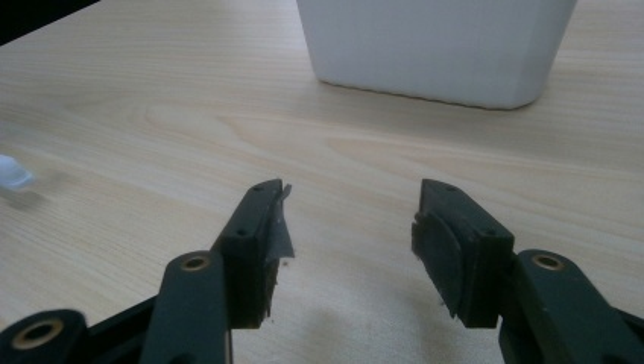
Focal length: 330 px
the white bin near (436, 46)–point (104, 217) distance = 200 mm.
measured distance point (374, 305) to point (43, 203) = 204 mm.
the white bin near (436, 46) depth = 171 mm.
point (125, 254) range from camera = 159 mm.
